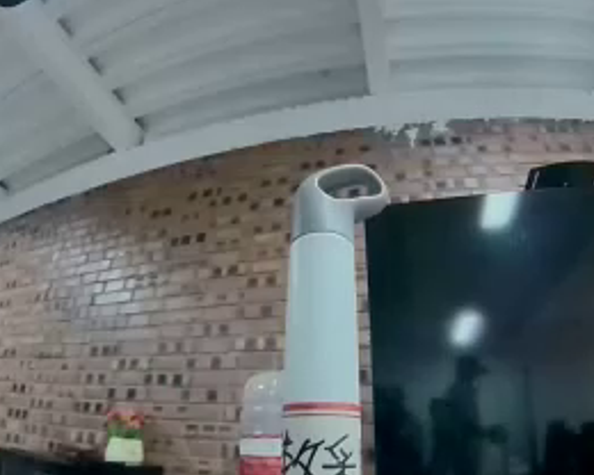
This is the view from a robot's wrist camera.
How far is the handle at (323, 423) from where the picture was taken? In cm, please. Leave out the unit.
8
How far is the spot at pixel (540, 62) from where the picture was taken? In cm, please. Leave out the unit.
168
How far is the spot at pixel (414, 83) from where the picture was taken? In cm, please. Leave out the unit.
194
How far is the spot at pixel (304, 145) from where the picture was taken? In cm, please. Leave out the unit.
170
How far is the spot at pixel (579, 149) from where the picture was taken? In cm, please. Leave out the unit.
132
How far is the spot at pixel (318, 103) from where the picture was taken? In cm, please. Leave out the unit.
184
